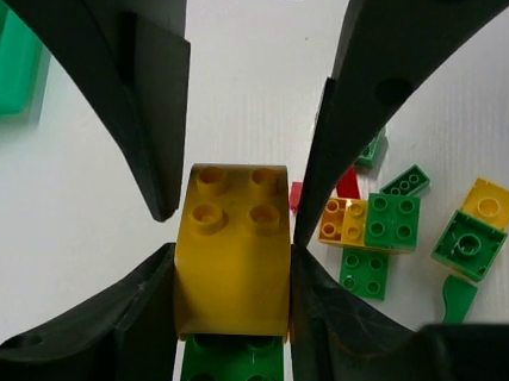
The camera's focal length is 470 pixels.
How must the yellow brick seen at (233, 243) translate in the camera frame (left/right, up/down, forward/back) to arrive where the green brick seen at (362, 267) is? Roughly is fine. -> right by 8cm / down by 3cm / forward by 19cm
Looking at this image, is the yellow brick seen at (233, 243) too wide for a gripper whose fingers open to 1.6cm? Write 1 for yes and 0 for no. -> 1
